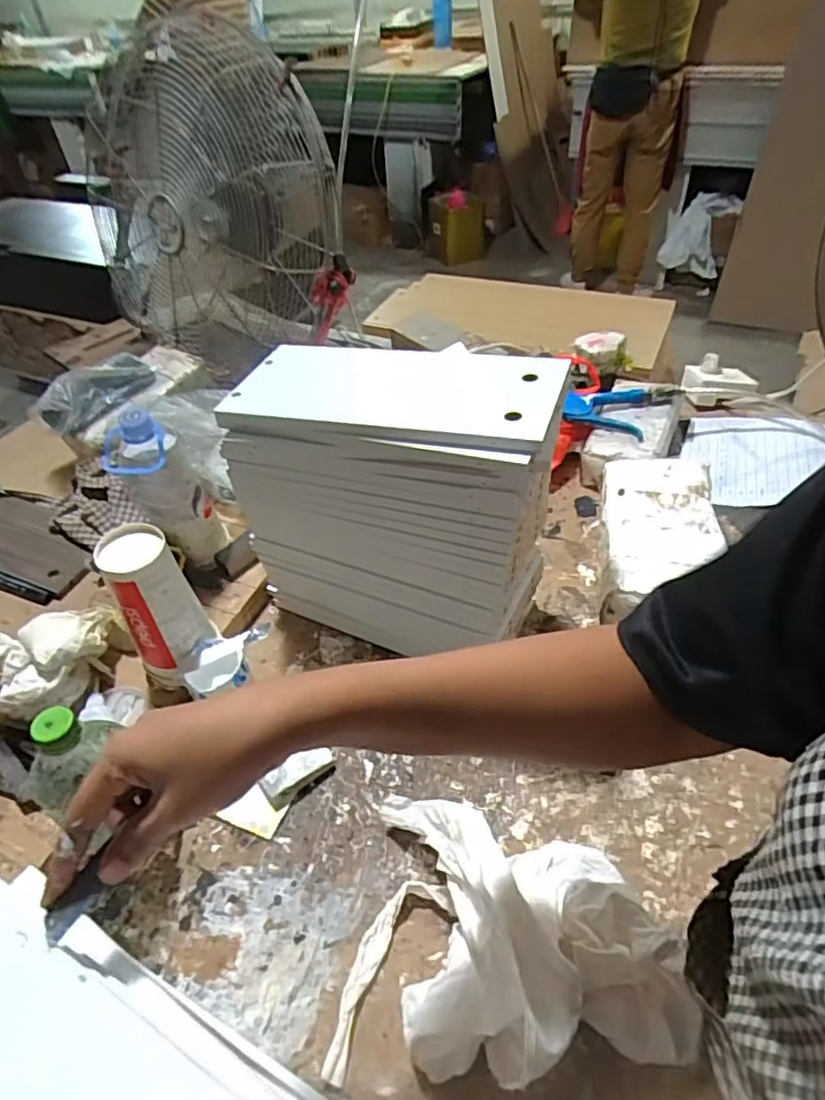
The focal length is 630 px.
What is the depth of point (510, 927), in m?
0.394
